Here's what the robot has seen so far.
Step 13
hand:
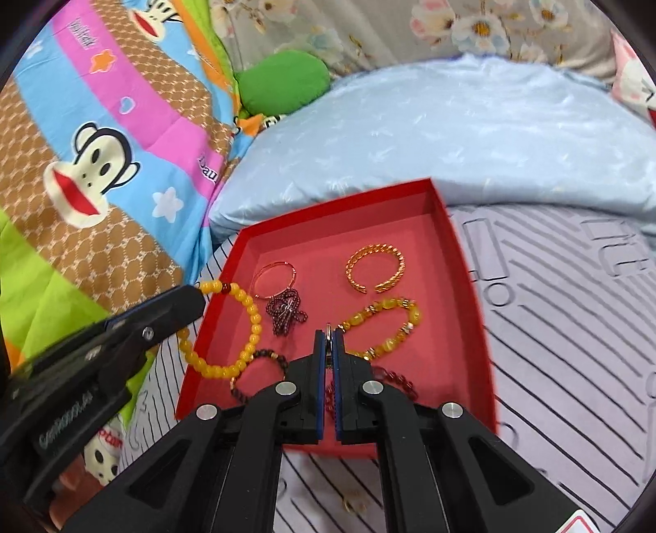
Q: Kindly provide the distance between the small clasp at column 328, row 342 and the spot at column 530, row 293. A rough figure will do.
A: 0.18 metres
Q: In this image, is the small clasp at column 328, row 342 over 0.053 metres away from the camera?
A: Yes
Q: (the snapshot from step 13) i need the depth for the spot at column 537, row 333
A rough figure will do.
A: 0.14 metres
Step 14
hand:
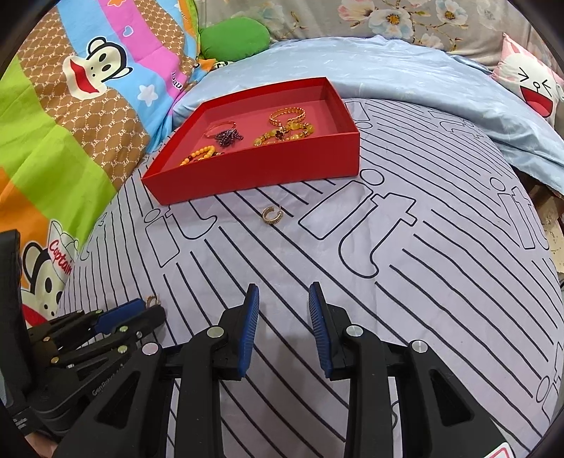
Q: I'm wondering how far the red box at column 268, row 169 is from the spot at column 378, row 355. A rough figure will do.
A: 0.18 metres
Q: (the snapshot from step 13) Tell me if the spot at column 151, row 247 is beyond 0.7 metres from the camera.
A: No
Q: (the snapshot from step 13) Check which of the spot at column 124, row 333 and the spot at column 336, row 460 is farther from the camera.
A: The spot at column 336, row 460
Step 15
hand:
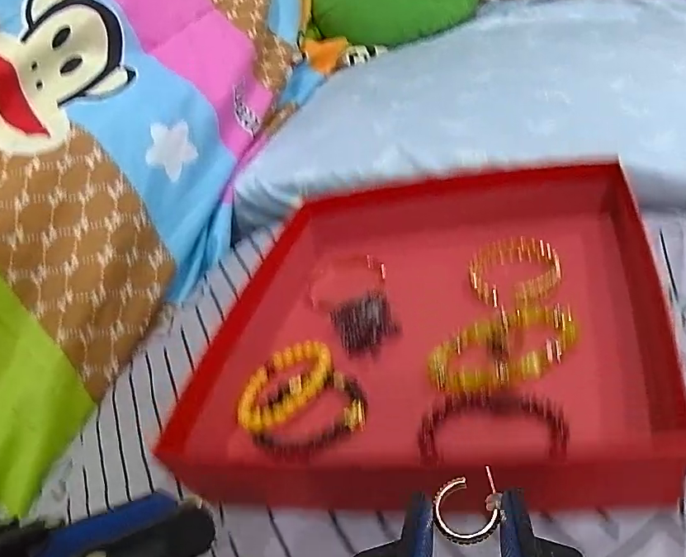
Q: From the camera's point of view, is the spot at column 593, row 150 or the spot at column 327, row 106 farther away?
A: The spot at column 327, row 106
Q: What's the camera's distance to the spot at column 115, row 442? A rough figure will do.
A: 0.33 metres
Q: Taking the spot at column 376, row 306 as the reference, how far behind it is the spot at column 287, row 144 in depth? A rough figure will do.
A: 0.26 metres
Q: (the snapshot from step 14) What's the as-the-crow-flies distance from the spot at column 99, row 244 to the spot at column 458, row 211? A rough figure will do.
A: 0.45 metres
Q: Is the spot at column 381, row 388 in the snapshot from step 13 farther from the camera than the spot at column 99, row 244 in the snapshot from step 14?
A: No
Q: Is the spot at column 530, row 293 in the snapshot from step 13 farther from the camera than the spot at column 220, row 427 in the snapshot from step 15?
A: No
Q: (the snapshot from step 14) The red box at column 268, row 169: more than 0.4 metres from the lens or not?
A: No
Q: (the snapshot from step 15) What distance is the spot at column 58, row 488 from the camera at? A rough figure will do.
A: 0.32 metres
